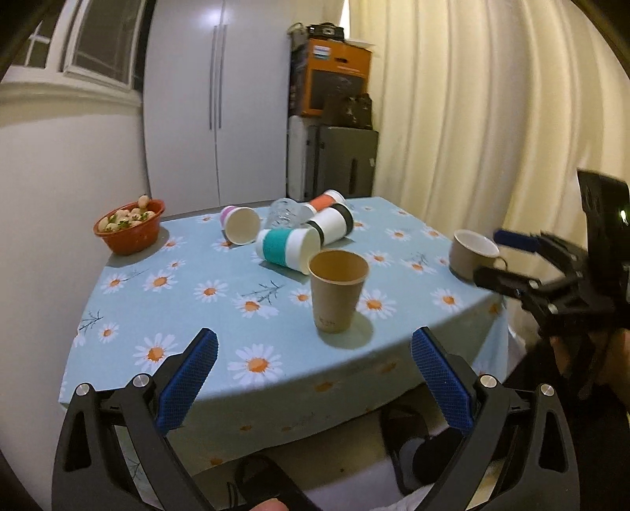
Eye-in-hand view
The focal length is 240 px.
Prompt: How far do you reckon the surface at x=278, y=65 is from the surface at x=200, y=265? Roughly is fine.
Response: 160cm

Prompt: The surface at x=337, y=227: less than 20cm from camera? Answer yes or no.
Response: no

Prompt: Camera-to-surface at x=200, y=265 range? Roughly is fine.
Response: 40cm

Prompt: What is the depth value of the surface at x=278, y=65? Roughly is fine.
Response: 124cm

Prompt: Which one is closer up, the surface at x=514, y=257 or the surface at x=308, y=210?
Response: the surface at x=308, y=210

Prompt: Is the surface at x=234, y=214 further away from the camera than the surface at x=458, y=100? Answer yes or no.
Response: no

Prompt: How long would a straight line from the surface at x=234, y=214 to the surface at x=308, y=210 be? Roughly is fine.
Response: 16cm

